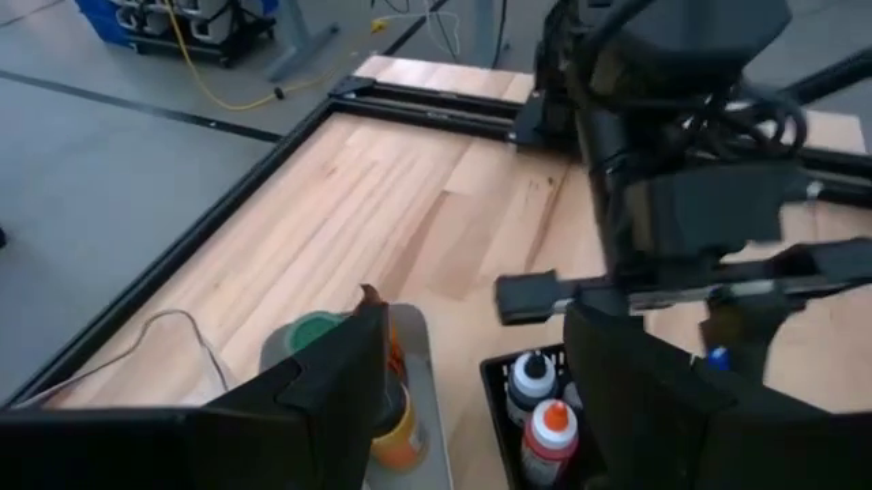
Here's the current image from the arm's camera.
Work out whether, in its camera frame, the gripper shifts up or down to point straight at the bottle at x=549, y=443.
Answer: Down.
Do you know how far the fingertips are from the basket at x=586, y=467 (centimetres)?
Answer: Approximately 27.5 cm.
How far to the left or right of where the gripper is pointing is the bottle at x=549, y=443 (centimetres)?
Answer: Right 5.9 cm.
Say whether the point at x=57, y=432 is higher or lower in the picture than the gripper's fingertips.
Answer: Lower.
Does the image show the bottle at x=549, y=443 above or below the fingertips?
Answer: Below.
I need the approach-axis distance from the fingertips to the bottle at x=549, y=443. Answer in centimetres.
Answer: Approximately 12.2 cm.
